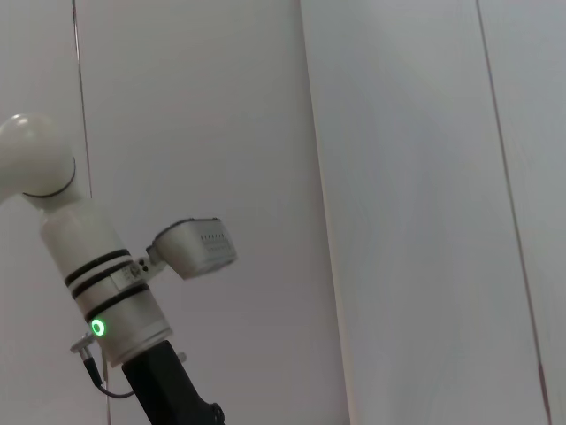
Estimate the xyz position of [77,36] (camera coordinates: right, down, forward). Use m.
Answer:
(-0.335, -0.280, 0.857)

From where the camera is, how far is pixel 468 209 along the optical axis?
2.607ft

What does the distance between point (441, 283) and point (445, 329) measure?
6.8 cm

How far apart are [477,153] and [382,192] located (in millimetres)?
148

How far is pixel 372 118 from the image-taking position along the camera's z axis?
2.735 ft

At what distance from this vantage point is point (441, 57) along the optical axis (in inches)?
31.78

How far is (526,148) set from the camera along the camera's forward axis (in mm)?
772

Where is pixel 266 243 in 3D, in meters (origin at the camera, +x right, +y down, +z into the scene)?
(-0.037, 0.050, 0.880)

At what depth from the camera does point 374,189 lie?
2.743 feet

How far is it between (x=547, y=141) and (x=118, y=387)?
2.408ft

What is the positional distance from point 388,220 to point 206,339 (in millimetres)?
354

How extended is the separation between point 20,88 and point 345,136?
49.9 centimetres

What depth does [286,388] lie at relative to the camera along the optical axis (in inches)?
34.02

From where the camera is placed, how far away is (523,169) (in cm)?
77.2

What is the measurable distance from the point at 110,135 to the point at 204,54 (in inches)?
7.99

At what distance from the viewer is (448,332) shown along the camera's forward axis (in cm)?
79.8

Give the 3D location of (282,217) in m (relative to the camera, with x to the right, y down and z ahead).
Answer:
(-0.011, 0.006, 0.878)

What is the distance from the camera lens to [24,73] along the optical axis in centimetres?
82.1
